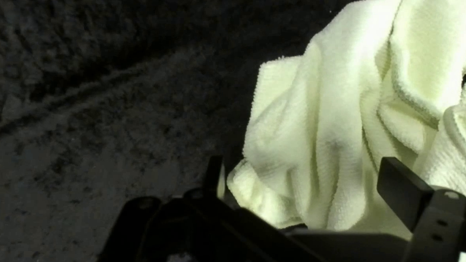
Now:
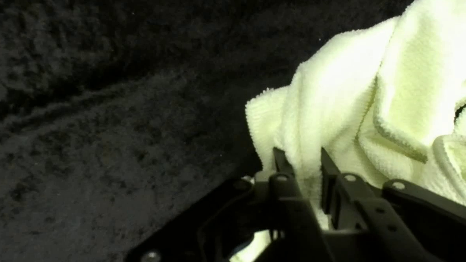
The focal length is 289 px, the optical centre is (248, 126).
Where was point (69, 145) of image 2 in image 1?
[100, 122]
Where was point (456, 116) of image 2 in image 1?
[464, 81]
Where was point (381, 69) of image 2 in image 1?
[393, 35]
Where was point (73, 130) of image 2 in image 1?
[104, 108]
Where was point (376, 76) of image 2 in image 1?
[389, 42]
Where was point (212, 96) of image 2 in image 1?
[229, 71]
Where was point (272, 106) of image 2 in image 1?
[287, 76]
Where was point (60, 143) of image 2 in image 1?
[93, 120]
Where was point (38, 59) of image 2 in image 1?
[68, 43]
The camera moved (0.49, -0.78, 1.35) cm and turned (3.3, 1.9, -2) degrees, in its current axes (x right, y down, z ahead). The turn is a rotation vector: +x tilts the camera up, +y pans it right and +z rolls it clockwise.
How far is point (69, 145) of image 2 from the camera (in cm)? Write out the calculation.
In image 1: (100, 122)
Lens distortion: small
Corrected for the turn = (100, 122) rotated by (-3.3, -1.9, 2) degrees = (88, 133)
Shift in x = 88 - 69 = 19 px
Pixels from centre = 88 - 248 = -160 px
Depth = (focal length × move right - pixels from centre × move ahead) / shift = (289 × 0.49 - (-160) × 1.35) / 19 = (141.61 - (-216)) / 19 = 357.61 / 19 = 18.8 cm
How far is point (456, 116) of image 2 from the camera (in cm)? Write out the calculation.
In image 1: (464, 81)
Lens distortion: small
Corrected for the turn = (464, 81) rotated by (-3.3, -1.9, 2) degrees = (449, 106)
Shift in y = 106 - 116 = -10 px
Pixels from centre = 106 - 126 = -20 px
Depth = (focal length × move down - pixels from centre × move ahead) / shift = (289 × (-0.78) - (-20) × 1.35) / (-10) = (-225.42 - (-27)) / (-10) = -198.42 / (-10) = 19.8 cm
